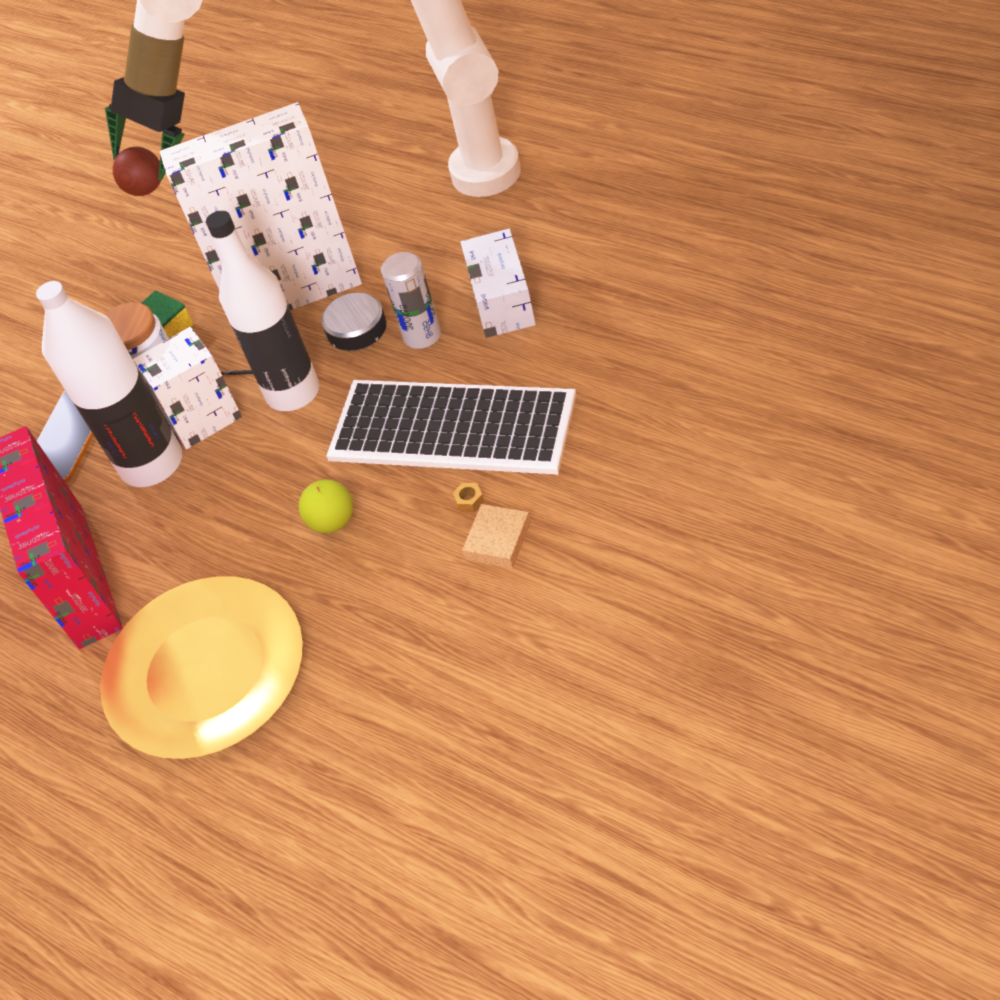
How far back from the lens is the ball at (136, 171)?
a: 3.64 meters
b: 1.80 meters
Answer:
b
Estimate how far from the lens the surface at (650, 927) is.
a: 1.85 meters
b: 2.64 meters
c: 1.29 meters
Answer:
c
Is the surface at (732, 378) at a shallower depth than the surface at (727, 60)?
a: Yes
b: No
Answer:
a
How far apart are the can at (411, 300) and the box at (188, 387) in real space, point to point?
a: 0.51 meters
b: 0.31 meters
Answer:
b
